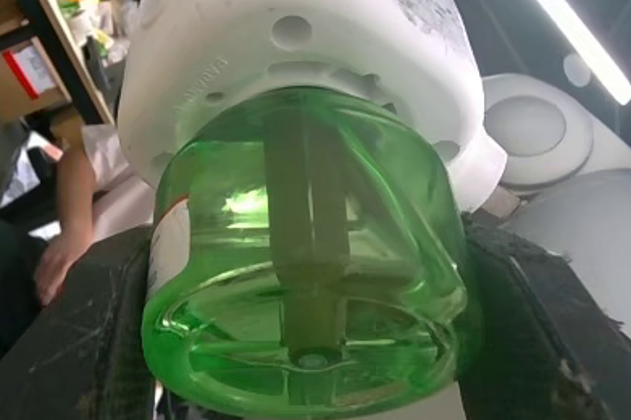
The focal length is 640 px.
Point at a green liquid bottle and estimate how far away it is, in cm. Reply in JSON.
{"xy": [305, 301], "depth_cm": 7.1}
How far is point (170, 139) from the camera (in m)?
0.10
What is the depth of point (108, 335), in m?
0.07
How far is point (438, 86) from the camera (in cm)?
8.9
